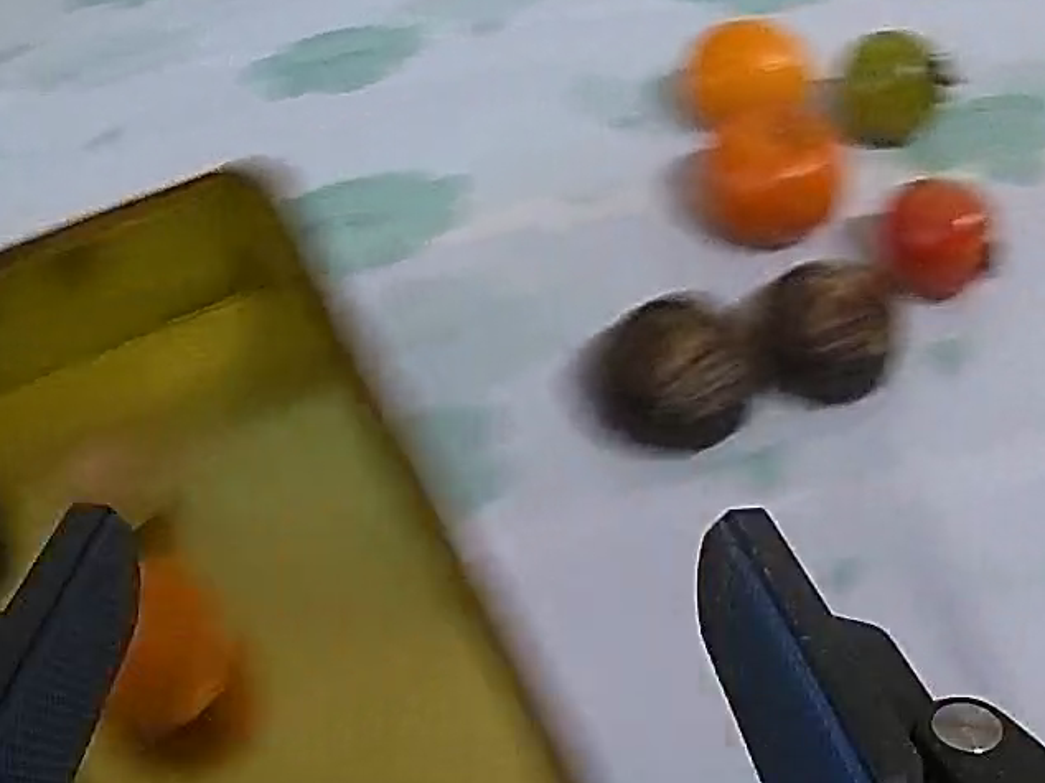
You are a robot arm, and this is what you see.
Q: If the image were flipped only top to bottom, which side of the red tomato at pixel (935,220) would the dark fruit at pixel (670,370) be on, left or right?
A: left
Q: Where would you grab the red tomato at pixel (935,220), its left or right side, to pull it in toward the middle of the image?
A: left
Q: Which is horizontally closer to the right edge of the image, the dark fruit at pixel (670,370) or the green tomato at pixel (889,79)?
A: the green tomato
